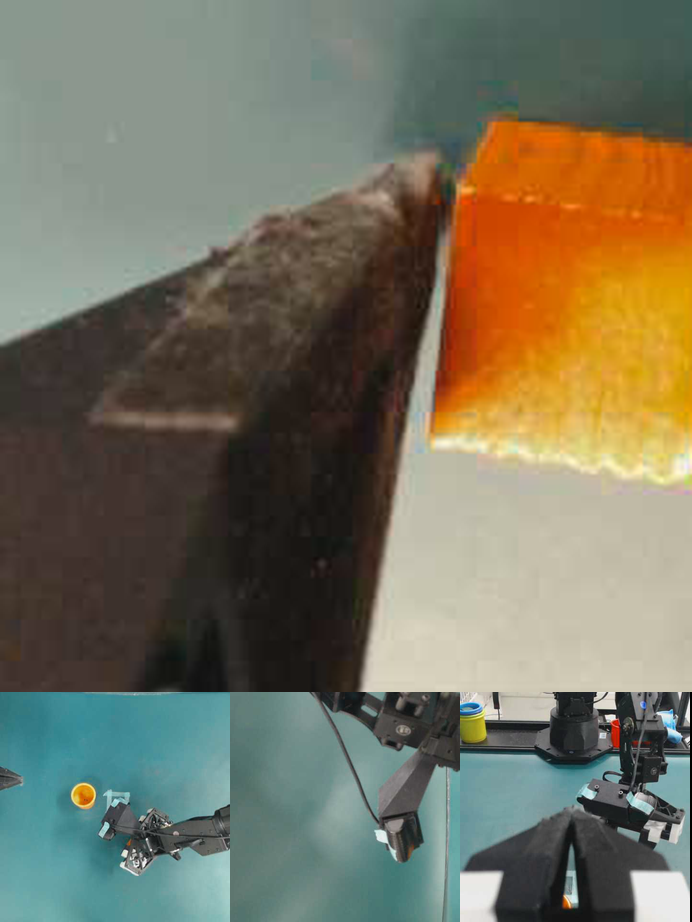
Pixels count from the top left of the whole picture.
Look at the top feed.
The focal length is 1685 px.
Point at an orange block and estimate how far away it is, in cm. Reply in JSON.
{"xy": [587, 296], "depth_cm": 14.7}
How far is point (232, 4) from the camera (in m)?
0.168
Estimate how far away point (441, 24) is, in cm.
16.6
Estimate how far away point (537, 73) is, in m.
0.167
